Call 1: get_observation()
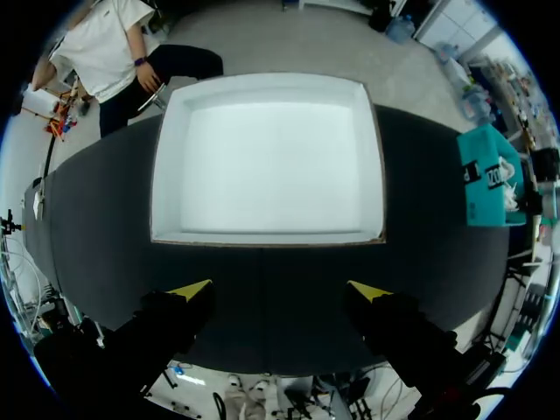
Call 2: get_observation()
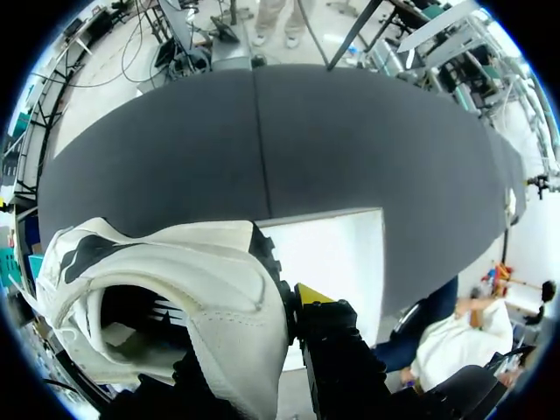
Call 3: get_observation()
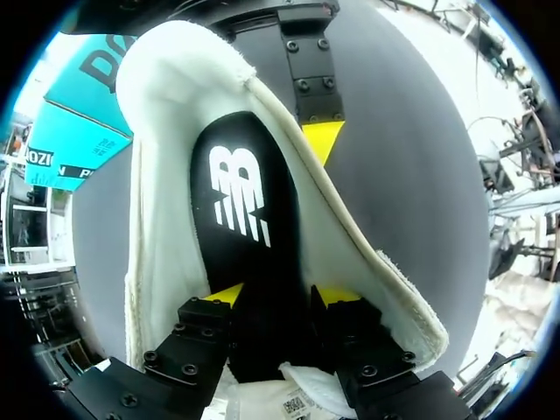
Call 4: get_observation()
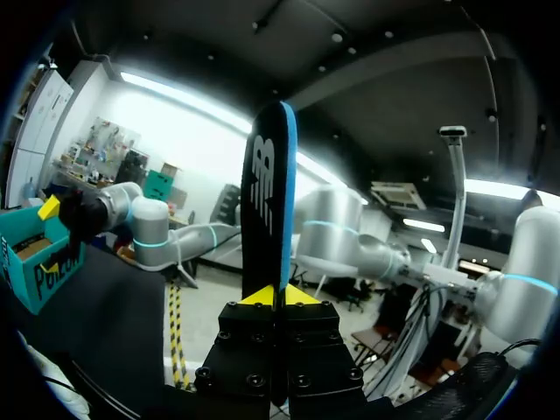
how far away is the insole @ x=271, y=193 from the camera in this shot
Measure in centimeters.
11.8 centimeters.
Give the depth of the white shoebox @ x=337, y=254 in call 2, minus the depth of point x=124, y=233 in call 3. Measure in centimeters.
20.1 centimeters.
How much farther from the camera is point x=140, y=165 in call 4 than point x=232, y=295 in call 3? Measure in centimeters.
190.0 centimeters.
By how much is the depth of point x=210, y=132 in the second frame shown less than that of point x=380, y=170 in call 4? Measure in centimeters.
327.1 centimeters.
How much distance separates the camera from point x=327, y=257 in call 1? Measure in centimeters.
35.0 centimeters.
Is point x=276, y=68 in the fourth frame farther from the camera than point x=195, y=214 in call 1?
Yes.
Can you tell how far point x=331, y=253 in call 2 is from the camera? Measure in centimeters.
36.3 centimeters.
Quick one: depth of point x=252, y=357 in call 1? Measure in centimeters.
35.0 centimeters.
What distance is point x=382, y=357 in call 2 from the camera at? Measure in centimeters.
52.9 centimeters.
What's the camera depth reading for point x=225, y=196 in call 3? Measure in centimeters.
10.9 centimeters.
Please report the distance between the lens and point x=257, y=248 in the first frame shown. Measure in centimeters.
35.0 centimeters.
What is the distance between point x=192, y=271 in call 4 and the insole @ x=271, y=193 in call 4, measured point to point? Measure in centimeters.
291.6 centimeters.
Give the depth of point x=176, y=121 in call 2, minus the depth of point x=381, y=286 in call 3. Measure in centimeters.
26.6 centimeters.
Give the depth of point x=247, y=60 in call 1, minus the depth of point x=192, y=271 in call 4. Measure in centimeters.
-153.1 centimeters.
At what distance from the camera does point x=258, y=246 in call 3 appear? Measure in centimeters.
11.2 centimeters.
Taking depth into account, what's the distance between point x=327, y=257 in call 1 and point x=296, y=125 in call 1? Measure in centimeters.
27.4 centimeters.
